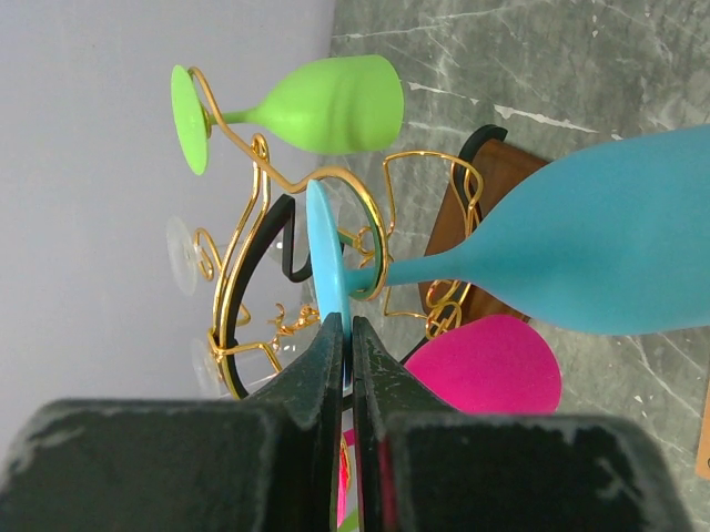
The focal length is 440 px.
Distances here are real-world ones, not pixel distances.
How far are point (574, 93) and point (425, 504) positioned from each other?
1.331 ft

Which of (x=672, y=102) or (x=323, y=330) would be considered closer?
(x=323, y=330)

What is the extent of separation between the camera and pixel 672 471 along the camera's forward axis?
354 millimetres

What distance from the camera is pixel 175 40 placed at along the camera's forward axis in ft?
1.537

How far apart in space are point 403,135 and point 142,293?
0.393 m

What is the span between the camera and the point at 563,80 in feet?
1.184

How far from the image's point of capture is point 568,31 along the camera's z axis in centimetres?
35.1

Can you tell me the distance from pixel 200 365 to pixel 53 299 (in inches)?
8.52

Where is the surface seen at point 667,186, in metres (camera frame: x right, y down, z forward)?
(0.109, -0.029, 0.150)

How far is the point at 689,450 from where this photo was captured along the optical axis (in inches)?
13.47

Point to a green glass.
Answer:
[333,105]

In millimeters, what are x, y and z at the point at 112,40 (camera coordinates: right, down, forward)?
(-243, -231, 433)

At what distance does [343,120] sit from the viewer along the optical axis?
34.6 cm

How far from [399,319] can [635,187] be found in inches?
17.32

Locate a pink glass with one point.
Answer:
[488,366]

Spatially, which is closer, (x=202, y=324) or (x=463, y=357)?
(x=463, y=357)

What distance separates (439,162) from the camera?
0.478 meters

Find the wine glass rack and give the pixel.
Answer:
[261,183]

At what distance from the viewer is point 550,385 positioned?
27.9cm

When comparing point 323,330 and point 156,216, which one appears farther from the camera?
point 156,216
